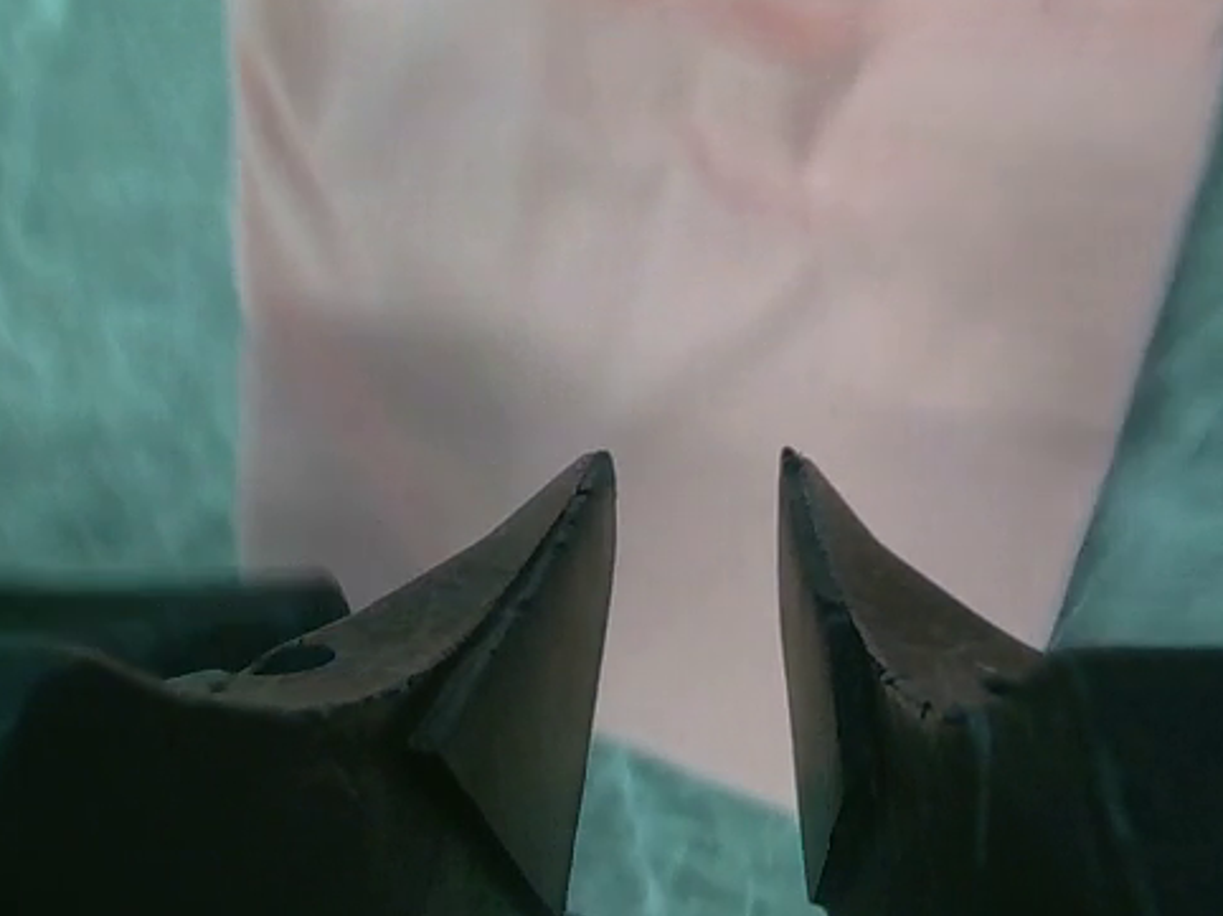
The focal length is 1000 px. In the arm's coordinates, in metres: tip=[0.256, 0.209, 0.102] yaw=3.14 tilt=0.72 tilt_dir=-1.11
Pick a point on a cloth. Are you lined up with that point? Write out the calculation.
Cloth: pixel (734, 186)
Going straight down, the gripper lands at: (853, 349)
Offset right in the picture ≈ -0.029 m
Offset up in the picture ≈ 0.037 m
Picture right, in the arm's axes = (cos(yaw), sin(yaw)) = (cos(3.14), sin(3.14)) = (-1.000, 0.002)
Picture up, in the arm's axes = (-sin(yaw), cos(yaw)) = (-0.002, -1.000)
Move = offset right * picture right + offset up * picture up = -0.029 * (-1.000, 0.002) + 0.037 * (-0.002, -1.000) = (0.029, -0.037) m
Goal = tip + move = (0.256, 0.209) + (0.029, -0.037) = (0.285, 0.172) m
Length of the move = sqrt(0.029^2 + (-0.037)^2) = 0.047 m
Lined up (within 0.02 m)? 0.047 >= 0.02, so no
